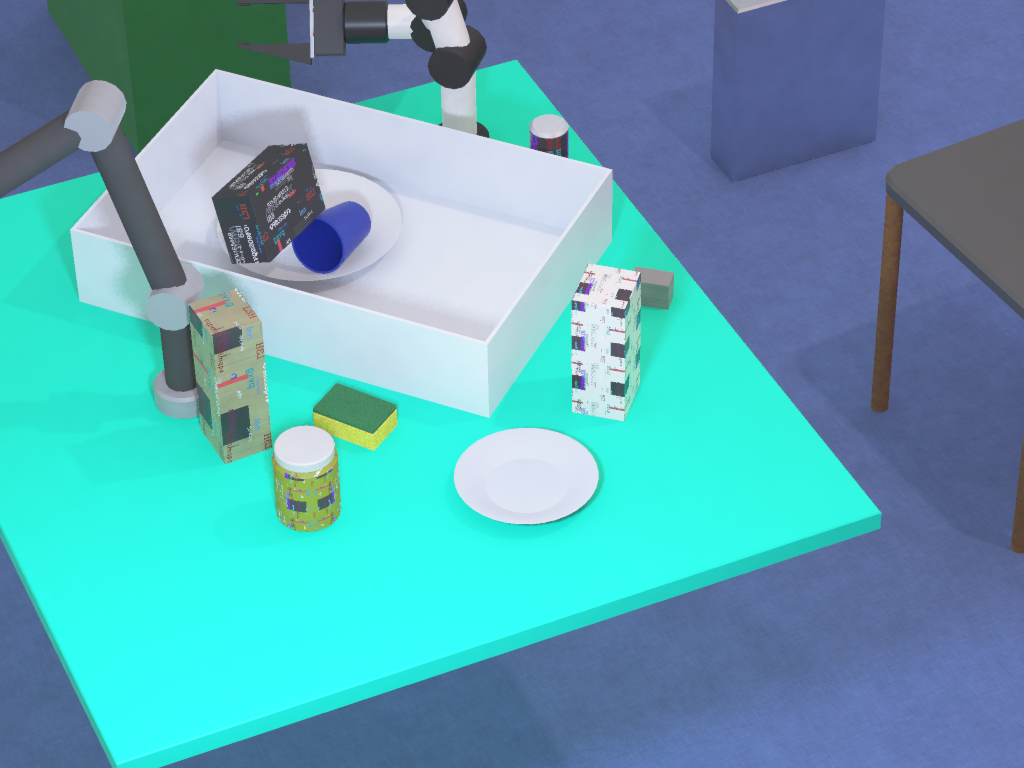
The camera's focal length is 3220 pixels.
Distance of the sponge near (x=355, y=416) from the lens in feet? Leave out the unit.
13.3
closest to cam between the spot at (x=93, y=167) and the plate near (x=526, y=476)?
plate near (x=526, y=476)
Which one's nearer, the spot at (x=271, y=280) or the spot at (x=407, y=83)?
spot at (x=271, y=280)
